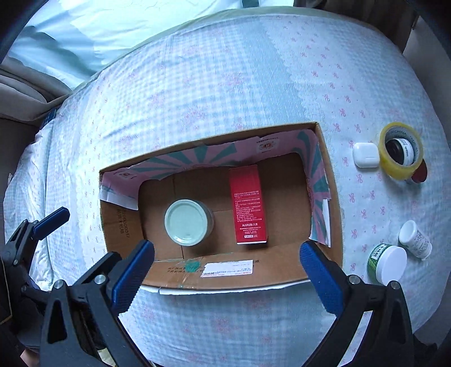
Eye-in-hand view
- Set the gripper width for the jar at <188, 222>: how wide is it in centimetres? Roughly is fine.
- 7 cm
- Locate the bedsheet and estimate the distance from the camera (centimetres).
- <197, 84>, 30 cm
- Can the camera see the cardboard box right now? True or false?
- True
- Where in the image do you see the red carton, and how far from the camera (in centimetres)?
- <248, 203>, 23 cm
